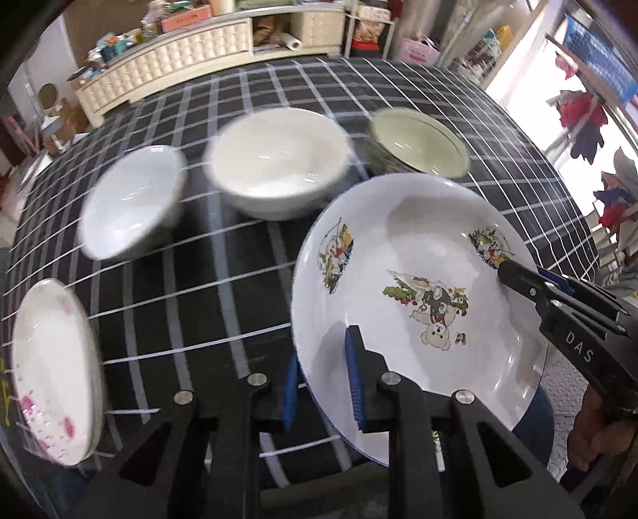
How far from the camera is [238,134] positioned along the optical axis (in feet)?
0.591

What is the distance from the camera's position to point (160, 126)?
0.833 ft

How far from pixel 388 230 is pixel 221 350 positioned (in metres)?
0.146

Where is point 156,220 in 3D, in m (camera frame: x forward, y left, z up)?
(0.140, 0.116, 0.033)

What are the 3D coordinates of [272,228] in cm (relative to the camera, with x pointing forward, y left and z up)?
(20.5, 4.3, 3.3)

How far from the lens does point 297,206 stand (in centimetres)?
16.5

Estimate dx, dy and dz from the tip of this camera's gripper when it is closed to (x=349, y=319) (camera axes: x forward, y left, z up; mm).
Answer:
(1, -15, 6)

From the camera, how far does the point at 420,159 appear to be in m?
0.236

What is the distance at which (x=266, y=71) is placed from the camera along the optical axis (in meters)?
0.319

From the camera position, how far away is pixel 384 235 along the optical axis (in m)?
0.150

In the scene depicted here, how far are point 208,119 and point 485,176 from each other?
15.03 inches

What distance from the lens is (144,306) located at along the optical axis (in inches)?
6.64

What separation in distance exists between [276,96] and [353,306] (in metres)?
0.317

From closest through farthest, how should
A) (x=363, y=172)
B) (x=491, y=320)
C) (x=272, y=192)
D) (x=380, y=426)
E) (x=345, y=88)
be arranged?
(x=380, y=426) → (x=491, y=320) → (x=272, y=192) → (x=363, y=172) → (x=345, y=88)

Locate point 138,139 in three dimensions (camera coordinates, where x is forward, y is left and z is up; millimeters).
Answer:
(244, 269, 186)

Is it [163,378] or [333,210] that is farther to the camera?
[163,378]

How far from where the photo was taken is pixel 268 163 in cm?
20.9

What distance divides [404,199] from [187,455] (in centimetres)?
16.5

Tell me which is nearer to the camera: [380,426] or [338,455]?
[380,426]

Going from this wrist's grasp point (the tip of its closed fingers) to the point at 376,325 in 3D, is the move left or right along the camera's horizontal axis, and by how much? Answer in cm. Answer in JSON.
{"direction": "right", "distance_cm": 3.1}

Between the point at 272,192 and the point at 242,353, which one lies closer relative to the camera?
the point at 242,353

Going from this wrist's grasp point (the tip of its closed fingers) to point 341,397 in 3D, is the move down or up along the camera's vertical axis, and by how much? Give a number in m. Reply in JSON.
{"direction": "down", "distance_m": 0.024}

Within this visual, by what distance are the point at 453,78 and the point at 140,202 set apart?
0.677 metres

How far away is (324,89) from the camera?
30.0 cm

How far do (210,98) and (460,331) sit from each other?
0.426 meters

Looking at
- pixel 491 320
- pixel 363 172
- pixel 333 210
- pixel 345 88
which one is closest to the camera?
pixel 333 210

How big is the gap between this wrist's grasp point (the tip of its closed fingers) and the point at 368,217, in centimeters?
7.1
